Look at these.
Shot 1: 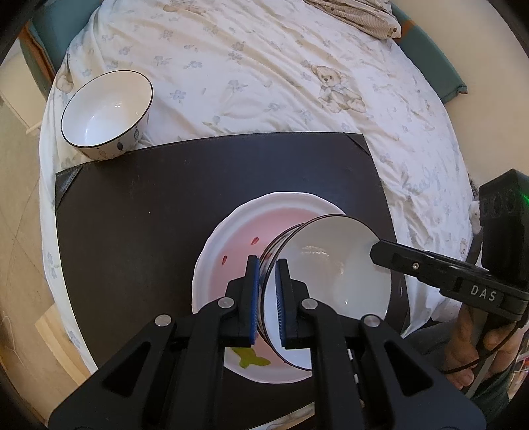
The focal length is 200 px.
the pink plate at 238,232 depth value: 18.2 cm
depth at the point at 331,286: 15.9 cm
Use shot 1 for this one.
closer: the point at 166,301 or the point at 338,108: the point at 166,301
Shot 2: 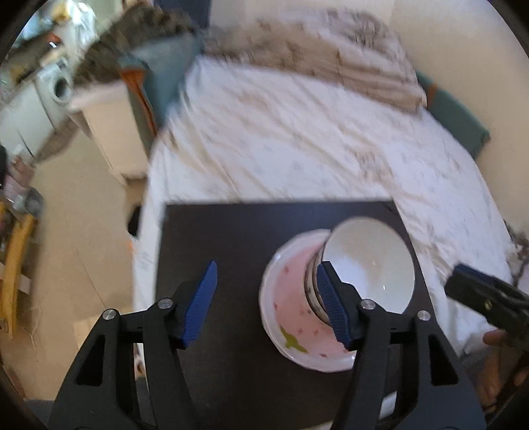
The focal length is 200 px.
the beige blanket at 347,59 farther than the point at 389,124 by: 10.9 cm
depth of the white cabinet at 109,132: 60.0 cm
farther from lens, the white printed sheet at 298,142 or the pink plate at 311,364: the white printed sheet
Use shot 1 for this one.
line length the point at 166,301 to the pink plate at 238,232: 10.7 cm
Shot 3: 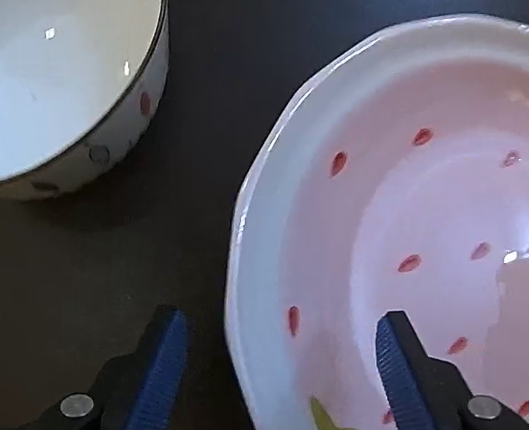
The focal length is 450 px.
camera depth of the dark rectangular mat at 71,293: 17.0 cm
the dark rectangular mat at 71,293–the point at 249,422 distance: 8.7 cm
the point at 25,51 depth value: 16.5 cm
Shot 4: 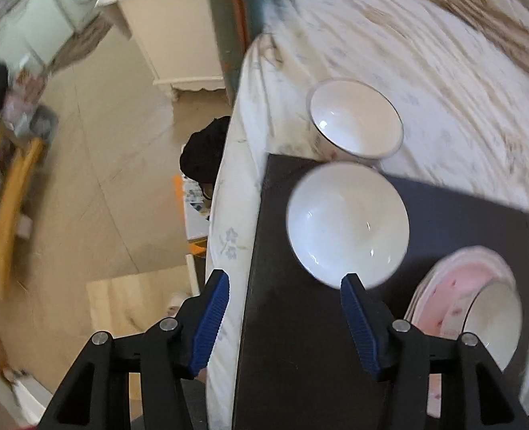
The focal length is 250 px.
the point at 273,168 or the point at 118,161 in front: the point at 273,168
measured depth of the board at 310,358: 21.9 cm
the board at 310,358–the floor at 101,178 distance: 96.2 cm
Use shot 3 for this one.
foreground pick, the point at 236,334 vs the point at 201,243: the point at 236,334
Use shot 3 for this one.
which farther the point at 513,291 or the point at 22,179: the point at 513,291
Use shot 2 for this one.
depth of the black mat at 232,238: 32.0 cm
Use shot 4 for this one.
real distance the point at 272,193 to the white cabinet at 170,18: 60.9 cm
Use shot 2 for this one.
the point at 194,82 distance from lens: 62.0 cm
